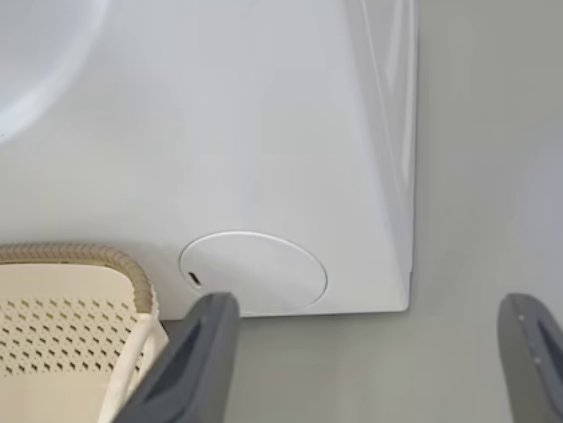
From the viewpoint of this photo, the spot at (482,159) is 573 millimetres away.
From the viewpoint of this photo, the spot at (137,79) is 340 millimetres away.
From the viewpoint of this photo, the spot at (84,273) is 446 millimetres away.
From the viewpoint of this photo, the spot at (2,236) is 464 millimetres away.
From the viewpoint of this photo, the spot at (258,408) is 473 millimetres away.
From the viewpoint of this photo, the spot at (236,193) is 395 millimetres away.
